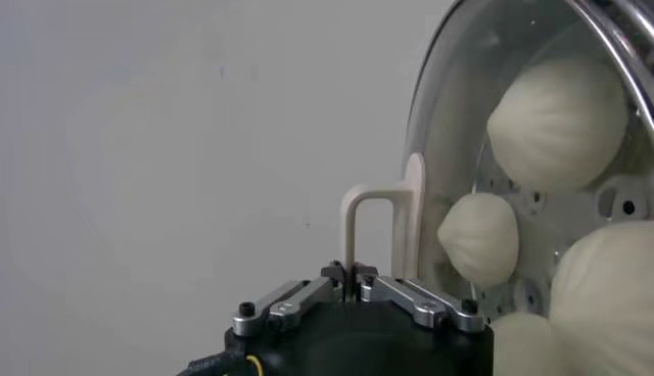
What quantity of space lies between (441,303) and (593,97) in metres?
0.133

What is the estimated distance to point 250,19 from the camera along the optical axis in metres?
0.500

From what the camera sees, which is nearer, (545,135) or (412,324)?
(412,324)

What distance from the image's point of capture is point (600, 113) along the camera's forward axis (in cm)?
17.2

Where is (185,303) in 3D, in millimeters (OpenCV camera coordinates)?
(-227, 177, 524)

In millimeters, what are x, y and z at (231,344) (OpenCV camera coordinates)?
(-43, 67, 145)

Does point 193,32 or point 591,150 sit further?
point 193,32

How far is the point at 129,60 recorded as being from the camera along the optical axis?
0.496m

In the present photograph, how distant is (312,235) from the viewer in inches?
20.65

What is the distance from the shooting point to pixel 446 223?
290mm

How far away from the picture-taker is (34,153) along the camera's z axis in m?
0.498

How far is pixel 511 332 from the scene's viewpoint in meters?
0.214

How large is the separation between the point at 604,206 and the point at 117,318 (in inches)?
24.56

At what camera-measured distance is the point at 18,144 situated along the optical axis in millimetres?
496

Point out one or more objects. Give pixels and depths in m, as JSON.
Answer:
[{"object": "baozi", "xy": [559, 121], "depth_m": 0.177}]

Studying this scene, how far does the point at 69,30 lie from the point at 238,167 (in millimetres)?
316

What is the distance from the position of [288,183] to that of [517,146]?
1.210 feet
